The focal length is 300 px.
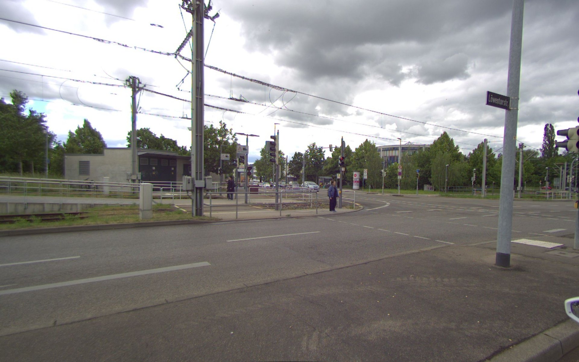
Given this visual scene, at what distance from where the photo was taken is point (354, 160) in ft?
246

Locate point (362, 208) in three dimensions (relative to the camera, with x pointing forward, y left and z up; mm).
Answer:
(16024, -3810, -1337)

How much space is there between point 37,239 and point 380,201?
63.9 ft

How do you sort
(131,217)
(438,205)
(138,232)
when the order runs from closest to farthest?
(138,232), (131,217), (438,205)

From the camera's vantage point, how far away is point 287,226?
9.45 metres

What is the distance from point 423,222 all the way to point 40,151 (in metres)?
31.8

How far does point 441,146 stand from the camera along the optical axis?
65.2 m

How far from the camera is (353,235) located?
323 inches

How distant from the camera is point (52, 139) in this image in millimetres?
30246

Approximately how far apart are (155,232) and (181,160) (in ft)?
87.2

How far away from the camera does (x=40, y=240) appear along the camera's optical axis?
6987 millimetres

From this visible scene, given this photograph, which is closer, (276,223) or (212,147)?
(276,223)

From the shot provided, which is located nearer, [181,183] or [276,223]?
[276,223]

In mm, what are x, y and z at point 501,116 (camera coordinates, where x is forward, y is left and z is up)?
(5006, -3533, 1074)

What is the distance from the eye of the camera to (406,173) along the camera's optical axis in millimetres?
56014

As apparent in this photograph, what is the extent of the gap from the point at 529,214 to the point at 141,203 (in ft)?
58.1

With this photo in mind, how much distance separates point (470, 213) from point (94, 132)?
46.1m

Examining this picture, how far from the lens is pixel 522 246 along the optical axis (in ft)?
22.7

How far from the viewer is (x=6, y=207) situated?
12519 mm

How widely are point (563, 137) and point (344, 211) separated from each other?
848cm

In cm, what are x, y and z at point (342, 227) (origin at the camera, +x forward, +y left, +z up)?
(945, -161, -137)

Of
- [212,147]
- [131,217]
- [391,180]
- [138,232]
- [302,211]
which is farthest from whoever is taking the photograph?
[391,180]

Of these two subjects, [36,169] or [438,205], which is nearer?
[438,205]
